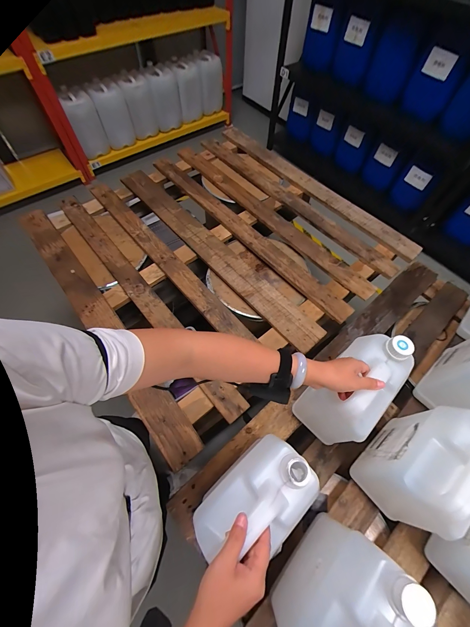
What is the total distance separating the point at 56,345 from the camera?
226 millimetres

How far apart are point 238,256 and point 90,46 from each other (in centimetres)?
183.9

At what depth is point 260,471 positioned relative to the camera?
40.8cm

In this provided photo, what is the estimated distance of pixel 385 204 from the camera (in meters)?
2.020

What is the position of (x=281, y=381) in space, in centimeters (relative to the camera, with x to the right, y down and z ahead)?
(7.5, 11.0, 41.7)

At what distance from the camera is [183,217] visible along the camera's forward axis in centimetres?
109.9

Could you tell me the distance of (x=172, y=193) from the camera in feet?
4.715

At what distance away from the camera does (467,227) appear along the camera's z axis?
1.678 m

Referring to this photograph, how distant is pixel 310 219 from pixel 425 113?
1256 mm

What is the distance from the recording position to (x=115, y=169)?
232.7 cm

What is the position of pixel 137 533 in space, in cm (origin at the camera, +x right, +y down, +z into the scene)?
(-14.5, 32.8, 38.8)

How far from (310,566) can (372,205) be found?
236.4 centimetres

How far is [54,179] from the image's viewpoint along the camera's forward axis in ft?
6.831

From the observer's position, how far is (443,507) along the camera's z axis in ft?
1.220

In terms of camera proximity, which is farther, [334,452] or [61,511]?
[334,452]

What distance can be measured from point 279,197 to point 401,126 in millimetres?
1255

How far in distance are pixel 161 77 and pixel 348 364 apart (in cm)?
261.5

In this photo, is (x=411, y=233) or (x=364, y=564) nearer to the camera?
(x=364, y=564)

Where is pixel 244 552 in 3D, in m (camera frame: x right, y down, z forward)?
(0.012, 0.305, 0.332)

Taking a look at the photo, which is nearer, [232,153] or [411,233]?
[232,153]

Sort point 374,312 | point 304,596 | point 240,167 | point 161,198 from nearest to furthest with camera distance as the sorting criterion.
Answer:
1. point 304,596
2. point 374,312
3. point 161,198
4. point 240,167

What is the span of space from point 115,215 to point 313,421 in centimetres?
108.0

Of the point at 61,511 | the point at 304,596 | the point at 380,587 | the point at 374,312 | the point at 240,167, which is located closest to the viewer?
the point at 61,511
